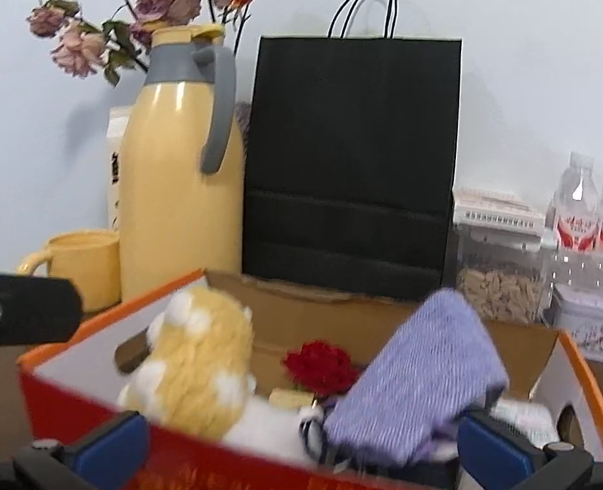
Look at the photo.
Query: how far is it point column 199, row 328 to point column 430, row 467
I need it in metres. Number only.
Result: 0.139
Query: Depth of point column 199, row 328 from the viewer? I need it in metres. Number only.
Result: 0.239
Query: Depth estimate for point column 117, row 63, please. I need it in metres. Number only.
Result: 0.568
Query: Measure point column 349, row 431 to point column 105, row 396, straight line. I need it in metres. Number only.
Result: 0.176
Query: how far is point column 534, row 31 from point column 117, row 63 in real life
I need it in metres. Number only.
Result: 0.553
